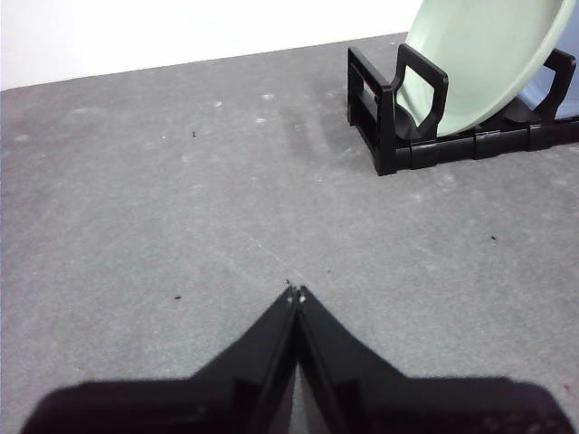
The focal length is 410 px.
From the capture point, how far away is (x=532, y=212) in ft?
0.99

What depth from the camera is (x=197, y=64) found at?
2.177ft

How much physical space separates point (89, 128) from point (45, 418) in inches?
20.16

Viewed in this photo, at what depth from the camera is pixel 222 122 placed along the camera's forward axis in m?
0.48

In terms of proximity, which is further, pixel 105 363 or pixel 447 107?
pixel 447 107

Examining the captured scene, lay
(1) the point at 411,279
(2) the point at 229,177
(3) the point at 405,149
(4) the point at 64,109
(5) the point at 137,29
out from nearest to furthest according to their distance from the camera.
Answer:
(1) the point at 411,279
(3) the point at 405,149
(2) the point at 229,177
(4) the point at 64,109
(5) the point at 137,29

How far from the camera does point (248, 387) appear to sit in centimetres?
6.5

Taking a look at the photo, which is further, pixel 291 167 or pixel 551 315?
pixel 291 167

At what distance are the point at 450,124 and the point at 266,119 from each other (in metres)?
0.21

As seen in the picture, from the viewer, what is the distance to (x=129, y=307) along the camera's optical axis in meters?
0.26

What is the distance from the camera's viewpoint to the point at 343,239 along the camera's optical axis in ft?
0.98

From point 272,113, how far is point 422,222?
0.25 meters

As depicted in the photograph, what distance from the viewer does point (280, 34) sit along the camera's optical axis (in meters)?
0.68

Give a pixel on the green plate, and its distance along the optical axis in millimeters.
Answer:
(479,64), 361 millimeters

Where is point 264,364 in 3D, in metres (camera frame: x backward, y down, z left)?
(-0.084, 0.030, 0.006)

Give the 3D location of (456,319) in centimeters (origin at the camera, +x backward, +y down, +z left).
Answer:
(-23.4, 5.8, -9.1)

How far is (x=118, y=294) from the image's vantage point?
0.27 meters
